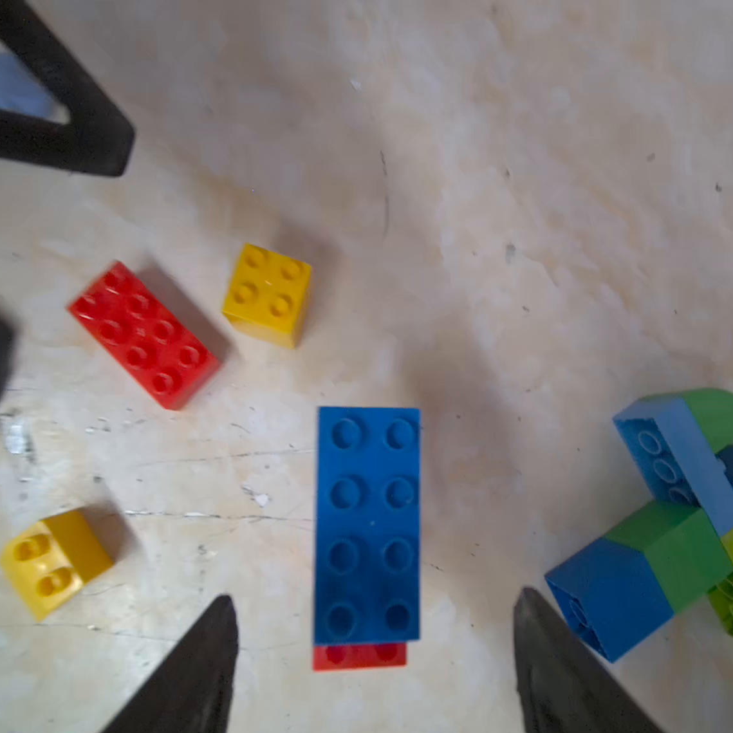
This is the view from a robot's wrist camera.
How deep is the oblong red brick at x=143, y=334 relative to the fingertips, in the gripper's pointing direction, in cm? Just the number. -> 12.5
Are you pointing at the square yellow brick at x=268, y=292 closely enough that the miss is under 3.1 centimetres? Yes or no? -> No
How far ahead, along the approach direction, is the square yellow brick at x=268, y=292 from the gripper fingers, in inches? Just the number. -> 4.9
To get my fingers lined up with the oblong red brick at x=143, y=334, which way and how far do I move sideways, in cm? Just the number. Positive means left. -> 10.5
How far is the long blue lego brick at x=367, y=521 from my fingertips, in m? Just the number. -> 0.033
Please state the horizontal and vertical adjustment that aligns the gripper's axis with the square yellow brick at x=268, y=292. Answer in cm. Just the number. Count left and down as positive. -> (4.5, -3.4)
